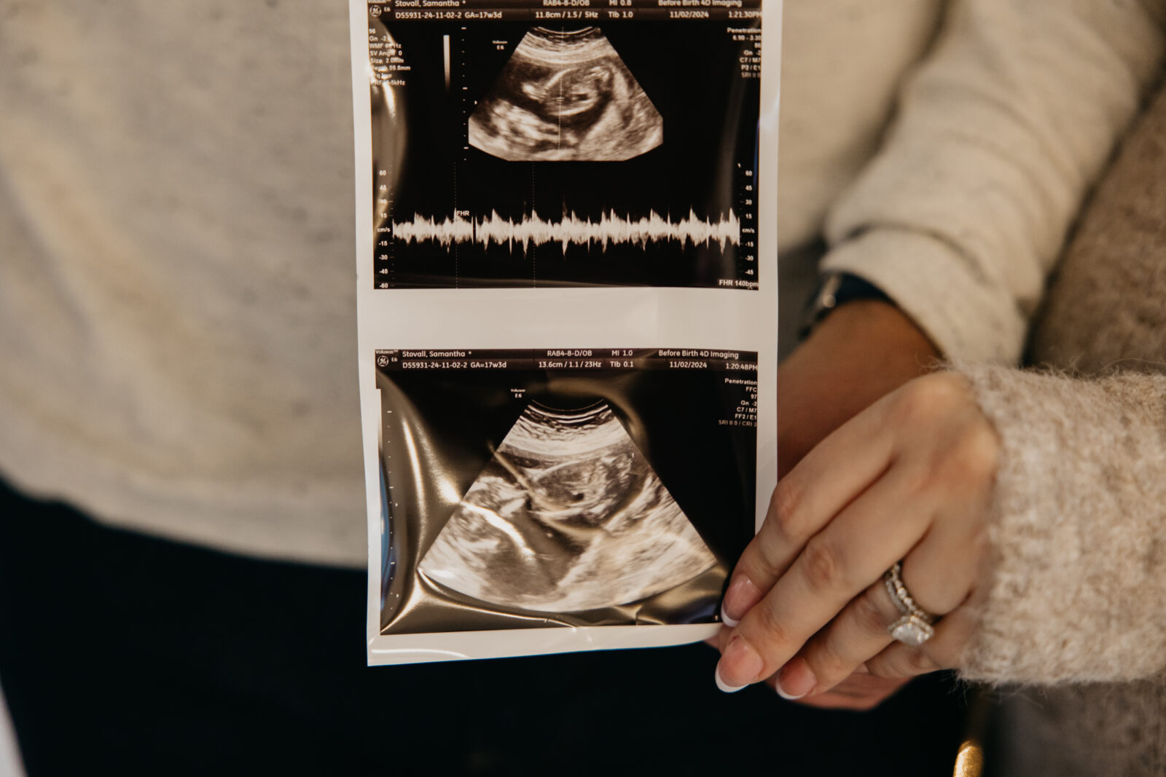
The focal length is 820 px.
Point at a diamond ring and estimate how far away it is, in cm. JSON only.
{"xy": [909, 611], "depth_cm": 20.2}
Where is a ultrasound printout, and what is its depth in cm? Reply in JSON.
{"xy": [562, 485], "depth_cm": 22.2}
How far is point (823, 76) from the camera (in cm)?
25.1
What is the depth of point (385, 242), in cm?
21.5
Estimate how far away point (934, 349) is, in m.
0.240
